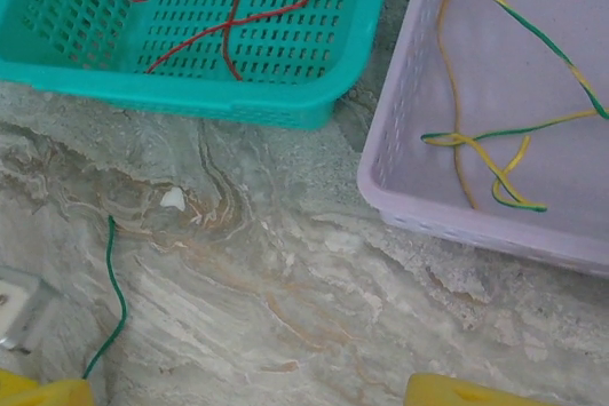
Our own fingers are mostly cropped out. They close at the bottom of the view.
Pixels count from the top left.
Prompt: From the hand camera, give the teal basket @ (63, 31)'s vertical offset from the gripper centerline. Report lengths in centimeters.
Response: 6.4 cm up

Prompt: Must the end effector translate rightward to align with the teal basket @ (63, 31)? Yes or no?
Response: No

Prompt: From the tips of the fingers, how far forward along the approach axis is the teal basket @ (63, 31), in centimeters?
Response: 30.9 cm

